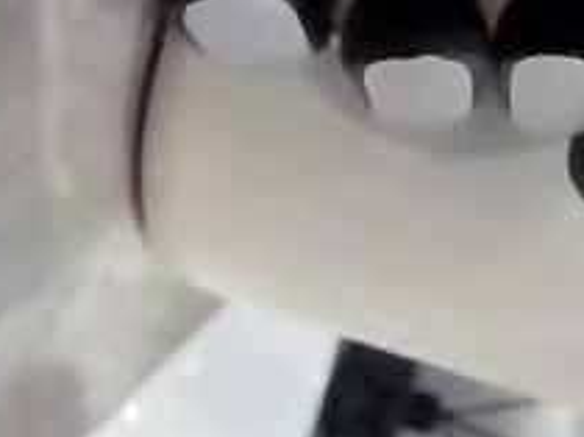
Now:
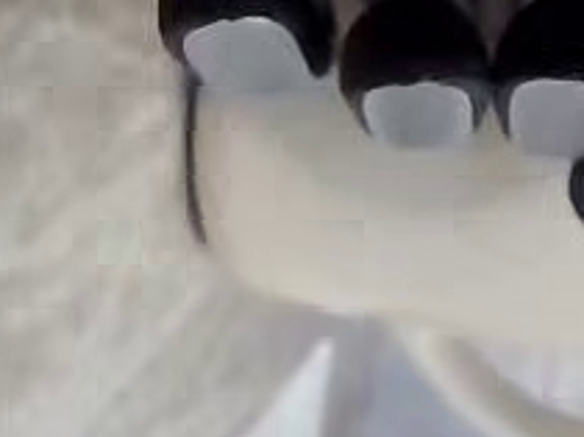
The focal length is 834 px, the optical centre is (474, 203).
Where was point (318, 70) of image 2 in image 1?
on the gripper
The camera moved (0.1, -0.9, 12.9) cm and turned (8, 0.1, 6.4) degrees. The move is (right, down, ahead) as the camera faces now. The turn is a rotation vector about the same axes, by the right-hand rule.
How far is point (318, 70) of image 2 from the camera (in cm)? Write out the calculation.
Same point in image 1: it moves with the camera, so can't triangulate
Estimated depth ≈ 11.3 cm
